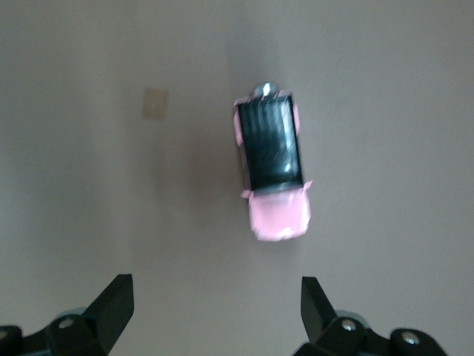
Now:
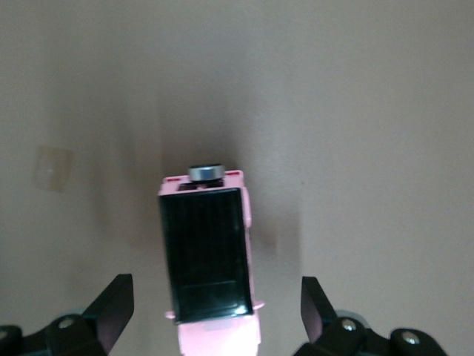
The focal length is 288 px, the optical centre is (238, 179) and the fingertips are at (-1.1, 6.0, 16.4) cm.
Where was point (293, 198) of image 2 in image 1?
[330, 114]
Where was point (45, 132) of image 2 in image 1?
[148, 79]
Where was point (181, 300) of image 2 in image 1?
[255, 174]
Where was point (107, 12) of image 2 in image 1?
out of view
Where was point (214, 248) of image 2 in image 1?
[275, 136]
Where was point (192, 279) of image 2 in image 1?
[262, 159]
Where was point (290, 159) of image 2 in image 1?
[327, 83]
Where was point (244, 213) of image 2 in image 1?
[295, 118]
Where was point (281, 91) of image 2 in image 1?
[318, 30]
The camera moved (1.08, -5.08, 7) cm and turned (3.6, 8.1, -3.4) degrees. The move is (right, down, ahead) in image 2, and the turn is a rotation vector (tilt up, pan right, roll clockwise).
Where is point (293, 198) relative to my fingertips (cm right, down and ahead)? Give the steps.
In image 1: (330, 114)
Lens distortion: small
Corrected for the turn = (330, 114) rotated by (-3.6, -8.1, 3.4) degrees = (289, 139)
Parallax in y = 139 - 198 = -59 px
Pixels from centre = 139 - 179 = -40 px
Depth = (focal length × move down - pixels from centre × move ahead) / parallax = (288 × (-5.08) - (-40) × 7) / (-59) = (-1463.04 - (-280)) / (-59) = -1183.04 / (-59) = 20.1 cm
Right of the camera = (x - centre x) × depth / focal length = (293 - 238) × 20.1 / 288 = 3.8 cm
Down from the camera = (y - centre y) × depth / focal length = (198 - 179) × 20.1 / 288 = 1.3 cm
From the fingertips = (right, down, depth) - fingertips = (3.8, 1.3, 20.1) - (-1.1, 6.0, 16.4) = (4.9, -4.7, 3.7) cm
Would closing now pinch that exact spot? no
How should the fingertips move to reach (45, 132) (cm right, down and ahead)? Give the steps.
In image 1: (148, 79)
Lens distortion: small
Corrected for the turn = (148, 79) rotated by (-3.6, -8.1, 3.4) degrees = (109, 88)
Parallax in x = 109 - 45 = 64 px
Pixels from centre = 109 - 238 = -129 px
Depth = (focal length × move right - pixels from centre × move ahead) / parallax = (288 × 1.08 - (-129) × 7) / 64 = (311.04 - (-903)) / 64 = 1214.04 / 64 = 19.0 cm
Right of the camera ≈ -13.0 cm
Down from the camera ≈ -3.1 cm
From the fingertips = (right, down, depth) - fingertips = (-13.0, -3.1, 19.0) - (-1.1, 6.0, 16.4) = (-11.9, -9.1, 2.6) cm
Would closing now pinch that exact spot? no
